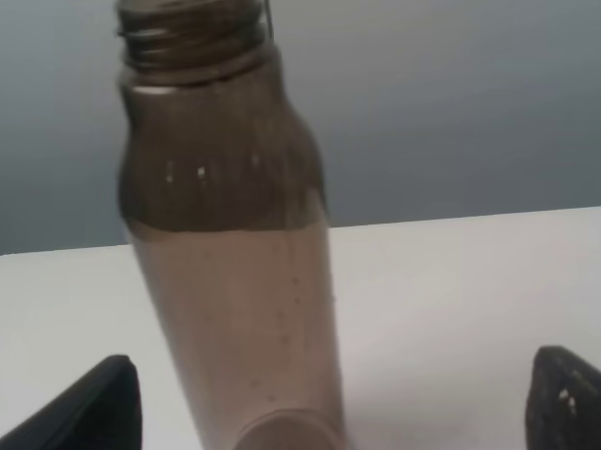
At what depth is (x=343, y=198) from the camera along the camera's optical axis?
1.877ft

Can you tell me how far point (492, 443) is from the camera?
27.1 centimetres

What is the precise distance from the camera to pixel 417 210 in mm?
577

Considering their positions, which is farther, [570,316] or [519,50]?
[519,50]

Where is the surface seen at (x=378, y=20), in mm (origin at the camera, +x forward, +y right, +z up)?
(485, 63, 166)

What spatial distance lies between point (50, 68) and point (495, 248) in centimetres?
38.9

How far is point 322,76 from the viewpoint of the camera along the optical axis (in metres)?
0.51

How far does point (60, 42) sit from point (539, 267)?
409 millimetres

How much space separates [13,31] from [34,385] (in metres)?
0.30

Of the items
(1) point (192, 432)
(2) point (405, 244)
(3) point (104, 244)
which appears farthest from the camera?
(3) point (104, 244)

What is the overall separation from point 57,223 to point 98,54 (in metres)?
0.18

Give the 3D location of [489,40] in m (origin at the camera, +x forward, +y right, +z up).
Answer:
(0.491, 0.154, 0.151)

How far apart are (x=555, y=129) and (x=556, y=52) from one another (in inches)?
2.74

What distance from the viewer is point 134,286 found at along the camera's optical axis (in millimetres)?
407

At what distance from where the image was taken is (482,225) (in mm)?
414

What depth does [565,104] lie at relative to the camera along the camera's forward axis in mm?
515

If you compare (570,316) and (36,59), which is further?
(36,59)

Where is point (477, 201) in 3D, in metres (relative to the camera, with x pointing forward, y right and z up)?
(0.570, 0.169, 0.022)

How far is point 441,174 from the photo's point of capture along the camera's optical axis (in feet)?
1.82

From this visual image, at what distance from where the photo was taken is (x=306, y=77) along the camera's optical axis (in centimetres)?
51.1

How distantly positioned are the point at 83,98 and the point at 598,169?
0.46m

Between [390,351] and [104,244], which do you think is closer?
[390,351]

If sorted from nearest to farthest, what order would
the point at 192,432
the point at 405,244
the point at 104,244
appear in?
the point at 192,432 < the point at 405,244 < the point at 104,244
